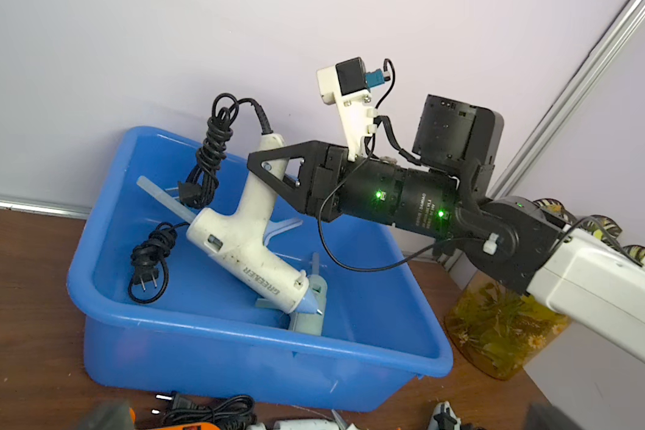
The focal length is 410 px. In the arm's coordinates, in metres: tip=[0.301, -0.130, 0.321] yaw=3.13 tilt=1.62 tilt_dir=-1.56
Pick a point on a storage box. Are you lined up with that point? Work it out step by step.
Storage box: pixel (198, 342)
Going straight down, the gripper lands: below the image
Error right in the image ≈ -0.014 m
Error up in the image ≈ 0.205 m
Image right, in the arm's axes = (cos(yaw), sin(yaw)) = (cos(3.13), sin(3.13)) = (-1.000, 0.012)
Image up, in the arm's axes = (-sin(yaw), cos(yaw)) = (-0.012, -1.000)
Move = error right * image right + error up * image up = -0.014 * (-1.000, 0.012) + 0.205 * (-0.012, -1.000) = (0.012, -0.205) m
New position = tip + move = (0.301, -0.130) + (0.012, -0.205) = (0.313, -0.335) m
Length of the move = sqrt(0.012^2 + (-0.205)^2) = 0.205 m
Lined up (within 0.02 m)? 0.205 >= 0.02, so no
